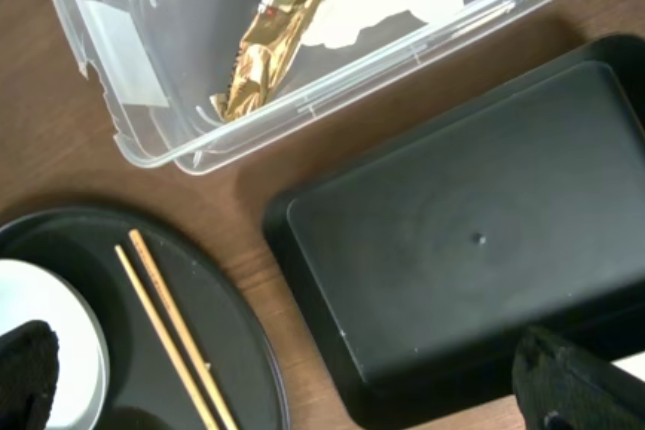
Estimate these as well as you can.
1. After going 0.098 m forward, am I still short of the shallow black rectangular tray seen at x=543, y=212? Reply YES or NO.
YES
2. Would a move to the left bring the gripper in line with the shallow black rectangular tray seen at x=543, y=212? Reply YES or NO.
NO
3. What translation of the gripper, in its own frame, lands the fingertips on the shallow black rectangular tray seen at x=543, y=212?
right: 0.180 m / down: 0.093 m / forward: 0.222 m
